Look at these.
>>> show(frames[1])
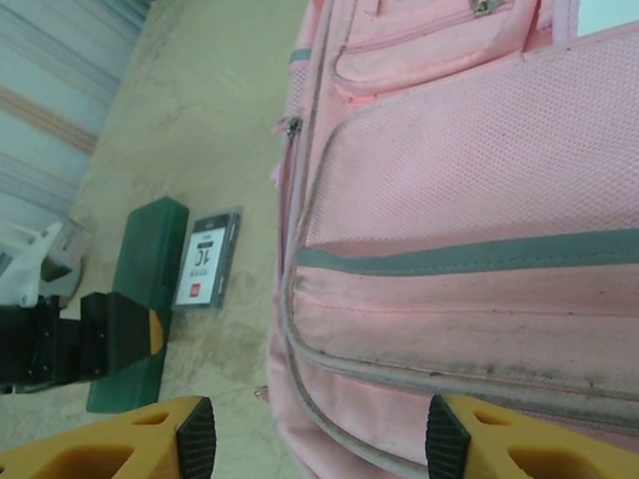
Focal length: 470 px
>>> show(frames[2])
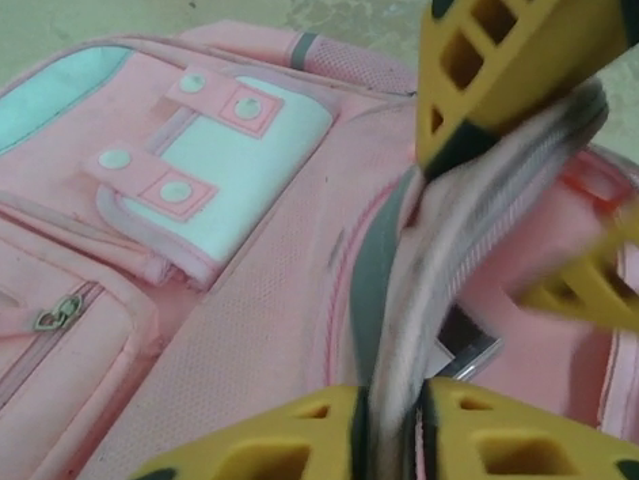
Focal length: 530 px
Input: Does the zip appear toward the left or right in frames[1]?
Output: right
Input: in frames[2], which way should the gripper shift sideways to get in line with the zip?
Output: left
